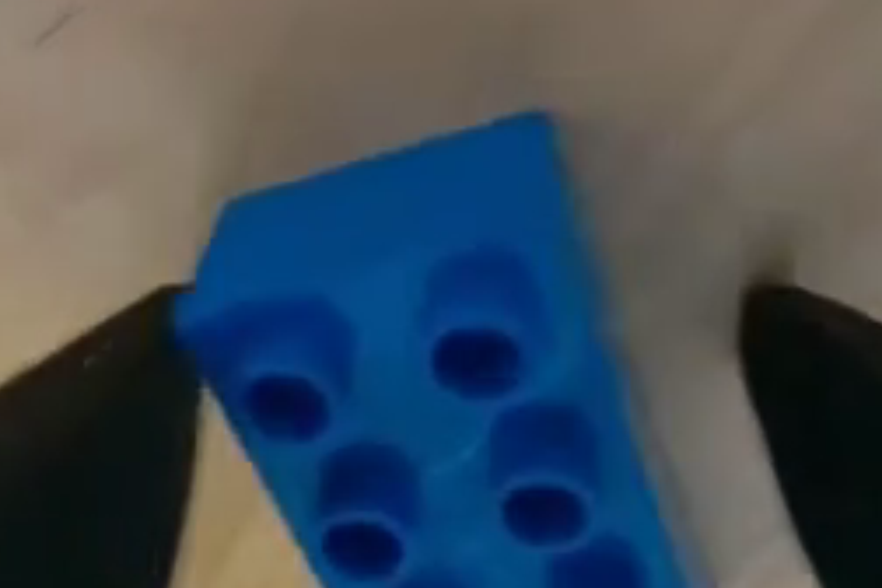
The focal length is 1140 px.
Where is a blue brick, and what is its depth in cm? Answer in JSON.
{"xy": [390, 320], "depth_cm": 9.0}
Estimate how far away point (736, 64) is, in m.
0.098
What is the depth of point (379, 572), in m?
0.099
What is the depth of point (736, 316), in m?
0.108
